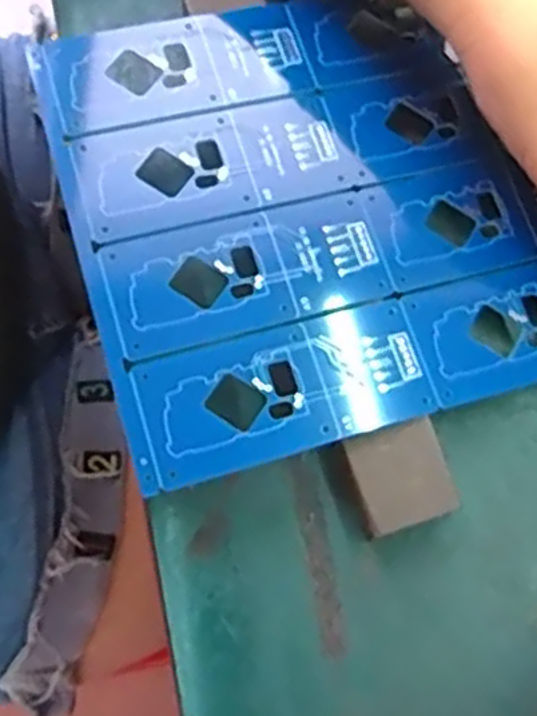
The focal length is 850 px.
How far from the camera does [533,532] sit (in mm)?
267

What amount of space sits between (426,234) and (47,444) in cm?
21.8

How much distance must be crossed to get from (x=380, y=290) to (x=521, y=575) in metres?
0.10

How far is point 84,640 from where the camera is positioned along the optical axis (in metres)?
0.44

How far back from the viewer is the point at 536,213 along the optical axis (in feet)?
0.96

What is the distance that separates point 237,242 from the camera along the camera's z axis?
0.27 meters

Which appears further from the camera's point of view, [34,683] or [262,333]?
[34,683]

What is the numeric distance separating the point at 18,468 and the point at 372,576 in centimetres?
20.3

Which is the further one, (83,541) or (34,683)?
(34,683)

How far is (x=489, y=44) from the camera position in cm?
24.6

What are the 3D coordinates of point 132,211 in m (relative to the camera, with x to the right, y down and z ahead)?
(-0.044, -0.047, 0.271)

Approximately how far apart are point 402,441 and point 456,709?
80mm

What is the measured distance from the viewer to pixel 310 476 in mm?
274

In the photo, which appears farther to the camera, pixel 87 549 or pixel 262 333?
pixel 87 549

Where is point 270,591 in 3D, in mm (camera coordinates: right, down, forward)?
(1, 72, 265)

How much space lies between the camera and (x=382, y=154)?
0.954 ft

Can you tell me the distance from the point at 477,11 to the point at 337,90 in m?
0.07

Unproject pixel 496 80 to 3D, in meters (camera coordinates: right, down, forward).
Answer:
(0.069, -0.084, 0.249)

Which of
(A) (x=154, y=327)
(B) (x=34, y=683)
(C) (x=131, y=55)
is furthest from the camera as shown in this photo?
(B) (x=34, y=683)

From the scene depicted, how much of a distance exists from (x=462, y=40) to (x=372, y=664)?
191mm

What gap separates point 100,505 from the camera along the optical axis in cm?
40.5

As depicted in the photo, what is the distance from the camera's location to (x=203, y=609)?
26.3 centimetres

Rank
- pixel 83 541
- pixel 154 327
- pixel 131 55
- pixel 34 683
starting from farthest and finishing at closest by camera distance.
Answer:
pixel 34 683
pixel 83 541
pixel 131 55
pixel 154 327
